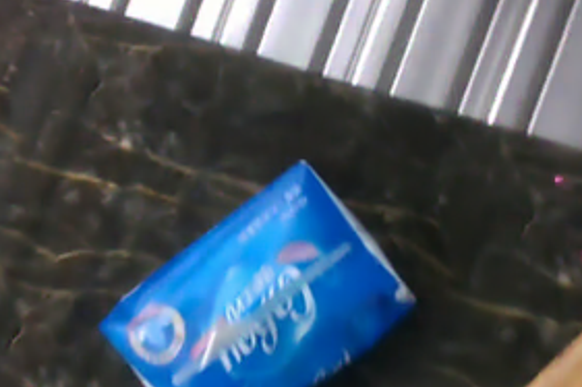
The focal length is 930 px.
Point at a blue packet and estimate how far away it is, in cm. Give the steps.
Position in the image: (278, 296)
Edges: (201, 239), (312, 383)
Span in pixels = √((312 - 201)² + (383 - 239)²) = 182 px
Physical span ≈ 9.4 cm
Depth = focal length × physical span / span in pixels = 930 × 9.4 / 182 = 48.0 cm
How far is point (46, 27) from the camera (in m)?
0.540
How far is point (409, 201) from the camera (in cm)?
52.6
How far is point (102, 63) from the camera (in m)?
0.537
